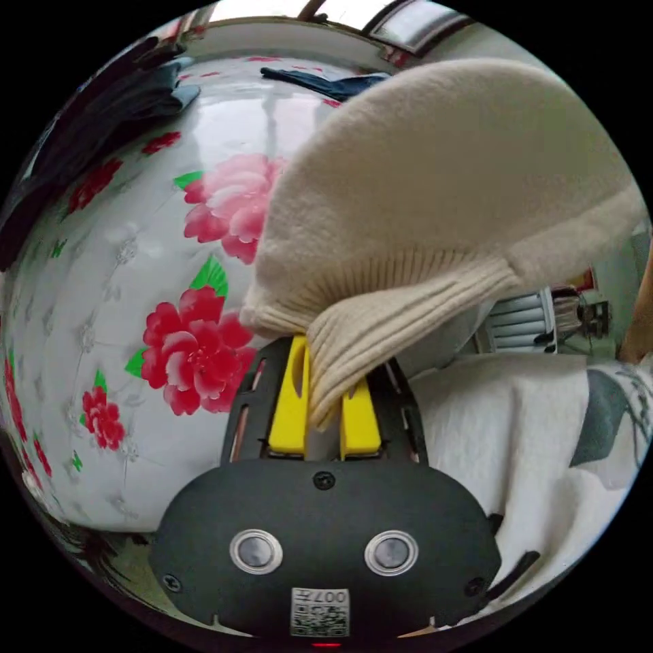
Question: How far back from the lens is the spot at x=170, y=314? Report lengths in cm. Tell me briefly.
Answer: The distance from the camera to the spot at x=170, y=314 is 13.3 centimetres.

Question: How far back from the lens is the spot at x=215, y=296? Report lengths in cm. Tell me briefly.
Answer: The distance from the camera to the spot at x=215, y=296 is 14.8 centimetres.

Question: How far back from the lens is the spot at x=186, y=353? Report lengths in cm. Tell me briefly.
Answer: The distance from the camera to the spot at x=186, y=353 is 14.0 centimetres.

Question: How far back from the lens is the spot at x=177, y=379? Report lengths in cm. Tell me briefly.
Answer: The distance from the camera to the spot at x=177, y=379 is 13.5 centimetres.

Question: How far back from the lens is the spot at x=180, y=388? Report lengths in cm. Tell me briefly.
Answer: The distance from the camera to the spot at x=180, y=388 is 13.5 centimetres.

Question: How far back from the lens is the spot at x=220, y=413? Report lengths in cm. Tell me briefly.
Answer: The distance from the camera to the spot at x=220, y=413 is 14.8 centimetres.

